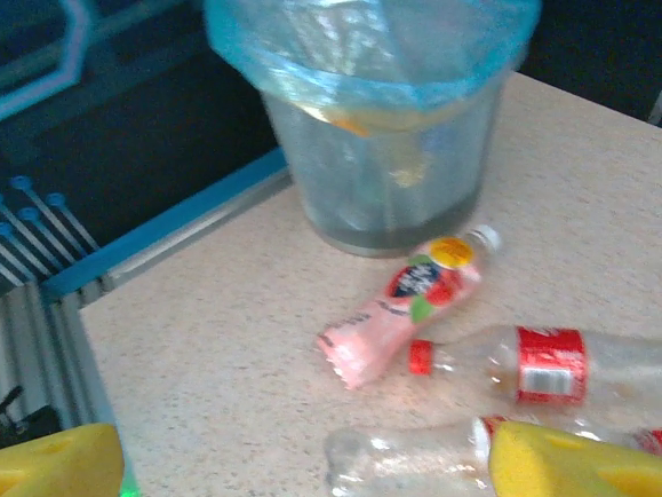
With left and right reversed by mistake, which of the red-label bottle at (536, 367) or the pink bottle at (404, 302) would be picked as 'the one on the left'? the red-label bottle
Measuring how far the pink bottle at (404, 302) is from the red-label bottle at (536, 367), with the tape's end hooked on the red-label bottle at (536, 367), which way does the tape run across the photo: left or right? left
